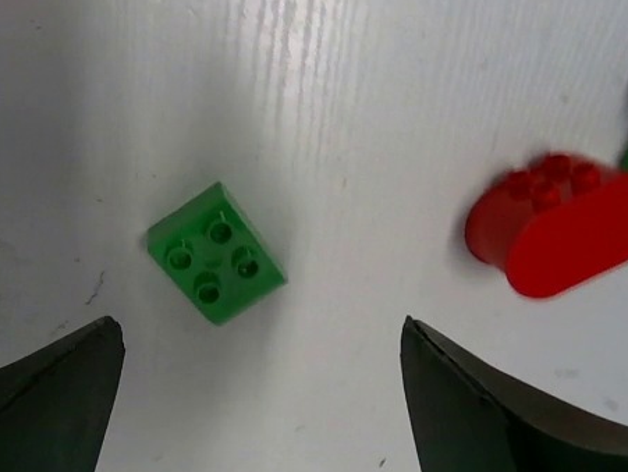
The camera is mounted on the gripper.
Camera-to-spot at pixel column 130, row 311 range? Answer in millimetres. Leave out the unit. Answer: 205
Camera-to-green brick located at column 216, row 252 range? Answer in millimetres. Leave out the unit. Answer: 185
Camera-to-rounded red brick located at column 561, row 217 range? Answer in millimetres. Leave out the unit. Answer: 200
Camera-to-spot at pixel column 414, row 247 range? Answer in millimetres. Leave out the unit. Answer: 226
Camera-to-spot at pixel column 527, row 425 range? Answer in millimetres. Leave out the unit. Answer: 79
